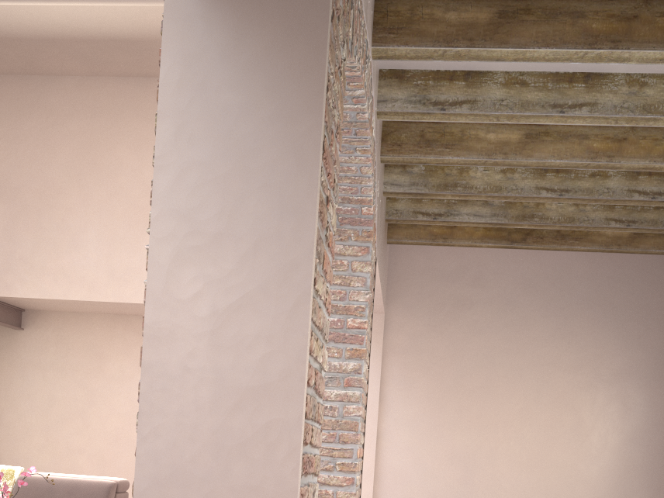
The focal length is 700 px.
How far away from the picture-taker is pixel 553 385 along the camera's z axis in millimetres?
5887

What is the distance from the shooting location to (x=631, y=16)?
304 centimetres

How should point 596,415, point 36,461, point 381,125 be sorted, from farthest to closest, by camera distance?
point 36,461
point 596,415
point 381,125

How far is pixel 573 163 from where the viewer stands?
4051 mm

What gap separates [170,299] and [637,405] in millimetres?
5189

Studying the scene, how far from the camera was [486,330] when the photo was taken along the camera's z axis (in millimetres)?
6066

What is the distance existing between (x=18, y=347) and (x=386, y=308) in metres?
3.82

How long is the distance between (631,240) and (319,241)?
4375mm

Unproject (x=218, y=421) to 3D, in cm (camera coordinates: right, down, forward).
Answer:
(-26, 38, 157)

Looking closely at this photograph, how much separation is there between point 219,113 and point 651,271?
523 cm

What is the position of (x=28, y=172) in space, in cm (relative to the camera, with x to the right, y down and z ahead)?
(-277, -66, 687)

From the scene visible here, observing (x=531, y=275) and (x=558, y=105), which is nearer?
(x=558, y=105)

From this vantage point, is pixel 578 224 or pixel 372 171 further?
pixel 578 224

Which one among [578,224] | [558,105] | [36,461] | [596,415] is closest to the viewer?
[558,105]

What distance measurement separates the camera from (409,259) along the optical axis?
6296mm

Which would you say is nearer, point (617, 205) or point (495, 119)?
point (495, 119)

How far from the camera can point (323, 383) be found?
6.35 ft

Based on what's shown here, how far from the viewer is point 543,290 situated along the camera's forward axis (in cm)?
611

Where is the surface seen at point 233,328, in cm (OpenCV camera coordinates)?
(-22, 18, 162)

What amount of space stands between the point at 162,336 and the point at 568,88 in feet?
8.52

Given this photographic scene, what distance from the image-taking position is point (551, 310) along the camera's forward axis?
605 cm

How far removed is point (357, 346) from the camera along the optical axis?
3.82 meters

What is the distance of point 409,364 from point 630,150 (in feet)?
8.77
